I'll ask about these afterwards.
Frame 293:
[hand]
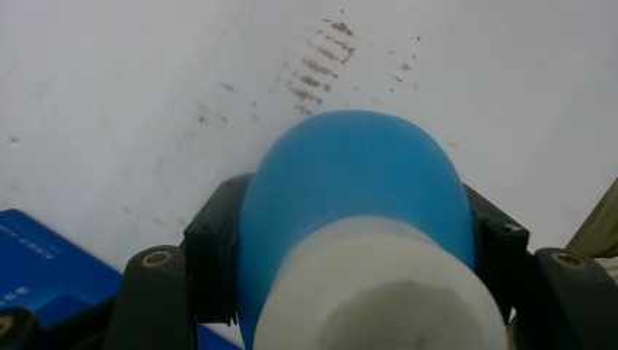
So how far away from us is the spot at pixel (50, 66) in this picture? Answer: Approximately 23.9 centimetres
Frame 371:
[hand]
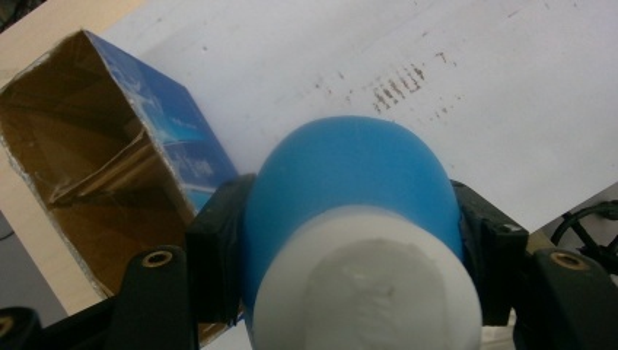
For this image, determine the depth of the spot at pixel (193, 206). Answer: Approximately 23.0 centimetres
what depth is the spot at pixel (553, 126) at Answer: Approximately 37.8 centimetres
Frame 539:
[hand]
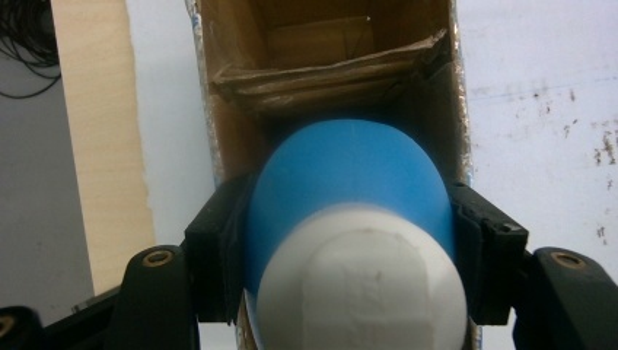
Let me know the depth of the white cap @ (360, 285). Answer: Approximately 5.4 centimetres
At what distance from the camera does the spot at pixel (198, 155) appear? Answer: Approximately 30.2 centimetres
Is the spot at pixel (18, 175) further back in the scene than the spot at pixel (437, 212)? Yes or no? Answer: Yes
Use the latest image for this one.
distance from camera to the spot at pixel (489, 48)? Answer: Approximately 28.5 centimetres
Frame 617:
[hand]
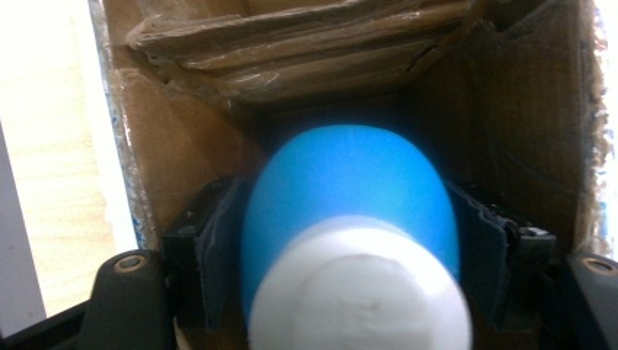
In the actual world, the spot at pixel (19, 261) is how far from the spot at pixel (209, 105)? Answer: Approximately 27.3 centimetres
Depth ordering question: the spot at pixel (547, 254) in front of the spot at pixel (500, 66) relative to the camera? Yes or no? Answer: Yes
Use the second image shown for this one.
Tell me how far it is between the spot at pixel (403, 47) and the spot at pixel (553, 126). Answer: Approximately 20.5 centimetres
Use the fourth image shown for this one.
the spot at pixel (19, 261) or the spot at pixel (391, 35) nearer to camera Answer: The spot at pixel (391, 35)
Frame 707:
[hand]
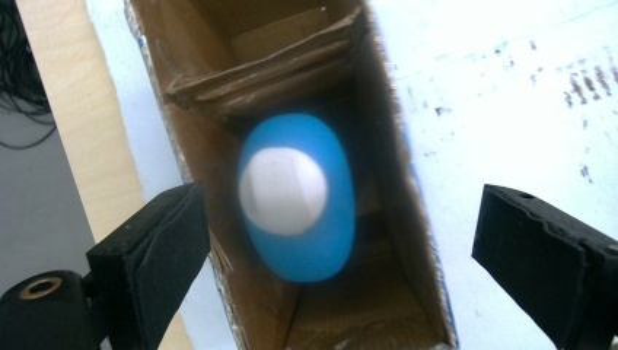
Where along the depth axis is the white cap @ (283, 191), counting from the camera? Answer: Approximately 11.2 centimetres
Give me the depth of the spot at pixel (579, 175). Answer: Approximately 28.9 centimetres
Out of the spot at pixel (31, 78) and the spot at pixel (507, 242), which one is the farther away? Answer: The spot at pixel (31, 78)
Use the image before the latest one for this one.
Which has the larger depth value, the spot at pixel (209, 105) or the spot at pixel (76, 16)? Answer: The spot at pixel (76, 16)
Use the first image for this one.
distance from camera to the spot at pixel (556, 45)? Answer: Approximately 23.1 centimetres
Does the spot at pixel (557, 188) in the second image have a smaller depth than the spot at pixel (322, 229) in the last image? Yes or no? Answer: No
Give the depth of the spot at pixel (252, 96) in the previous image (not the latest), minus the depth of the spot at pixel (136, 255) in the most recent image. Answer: 8.2 centimetres
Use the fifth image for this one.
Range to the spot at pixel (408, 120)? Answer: Approximately 29.9 centimetres
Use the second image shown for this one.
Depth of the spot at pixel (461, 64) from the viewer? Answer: Approximately 38.1 centimetres
